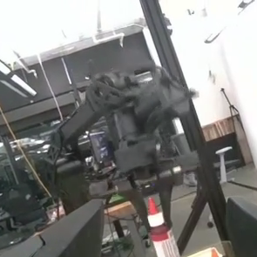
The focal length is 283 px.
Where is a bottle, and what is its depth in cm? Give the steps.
Location: (163, 246)
Opposite edges: (151, 239), (171, 233)
Apparent size = √((171 - 151)² + (239 - 233)²) = 21 px
Physical size ≈ 3.3 cm
Distance from the camera = focal length · physical size / apparent size = 283 · 3.3 / 21 = 44.5 cm
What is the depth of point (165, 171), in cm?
43.8
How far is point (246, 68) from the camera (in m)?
4.279
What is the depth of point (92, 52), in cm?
451.9
